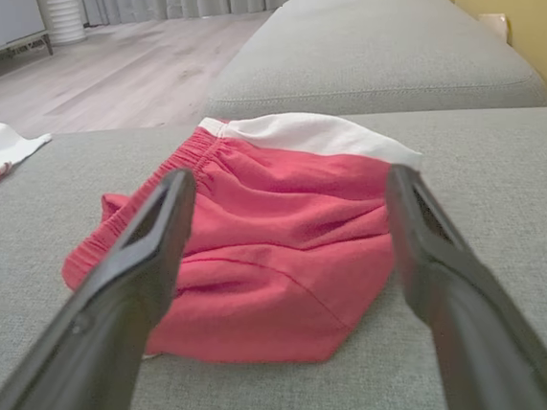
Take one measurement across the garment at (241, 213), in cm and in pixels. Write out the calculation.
Real size ~ 13.7 cm
Endpoints: (204, 359), (266, 116)
Size in pixels = sqrt((266 - 204)**2 + (359 - 116)**2) = 251 px
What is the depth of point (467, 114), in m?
0.486
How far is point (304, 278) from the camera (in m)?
0.214
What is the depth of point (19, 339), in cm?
26.2
